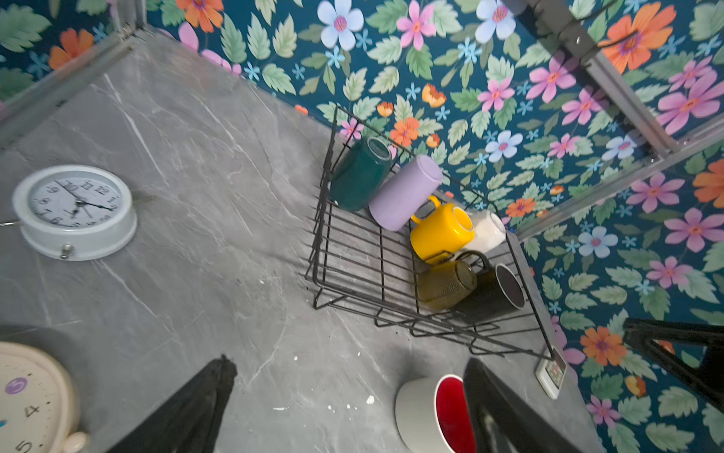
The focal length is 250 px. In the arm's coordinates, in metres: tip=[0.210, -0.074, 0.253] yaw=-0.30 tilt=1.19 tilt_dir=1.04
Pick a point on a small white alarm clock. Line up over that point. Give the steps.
Small white alarm clock: pixel (71, 202)
Where the gripper would land: (225, 418)
Offset right in the picture ≈ -0.196 m
Offset up in the picture ≈ 0.159 m
Picture right, in the arm's axes = (cos(yaw), sin(yaw)) = (cos(-0.30), sin(-0.30)) = (0.955, -0.296)
Picture up, in the arm's axes = (-sin(yaw), cos(yaw)) = (0.296, 0.955)
Move = offset right × picture right + offset up × picture up = -0.196 × (0.955, -0.296) + 0.159 × (0.296, 0.955) = (-0.140, 0.210) m
New position = tip + move = (0.210, -0.074) + (-0.140, 0.210) = (0.070, 0.136) m
Distance to move = √((-0.140)² + 0.210²) = 0.252 m
Already lined up (within 0.02 m)? 0.252 ≥ 0.02, so no
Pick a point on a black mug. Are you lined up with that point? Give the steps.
Black mug: pixel (496, 298)
Where the gripper would land: (225, 418)
Offset right in the picture ≈ 0.369 m
Offset up in the picture ≈ 0.156 m
Picture right, in the arm's axes = (cos(yaw), sin(yaw)) = (cos(-0.30), sin(-0.30)) = (0.955, -0.296)
Picture up, in the arm's axes = (-sin(yaw), cos(yaw)) = (0.296, 0.955)
Move = offset right × picture right + offset up × picture up = 0.369 × (0.955, -0.296) + 0.156 × (0.296, 0.955) = (0.399, 0.040) m
New position = tip + move = (0.210, -0.074) + (0.399, 0.040) = (0.609, -0.034) m
Distance to move = √(0.399² + 0.040²) = 0.401 m
Lined up (within 0.02 m)? 0.401 ≥ 0.02, so no
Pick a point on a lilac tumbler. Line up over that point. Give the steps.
Lilac tumbler: pixel (405, 191)
Where the gripper would land: (225, 418)
Offset right in the picture ≈ 0.194 m
Offset up in the picture ≈ 0.302 m
Picture right, in the arm's axes = (cos(yaw), sin(yaw)) = (cos(-0.30), sin(-0.30)) = (0.955, -0.296)
Picture up, in the arm's axes = (-sin(yaw), cos(yaw)) = (0.296, 0.955)
Move = offset right × picture right + offset up × picture up = 0.194 × (0.955, -0.296) + 0.302 × (0.296, 0.955) = (0.275, 0.231) m
New position = tip + move = (0.210, -0.074) + (0.275, 0.231) = (0.485, 0.157) m
Distance to move = √(0.275² + 0.231²) = 0.359 m
Already lined up (within 0.02 m)? 0.359 ≥ 0.02, so no
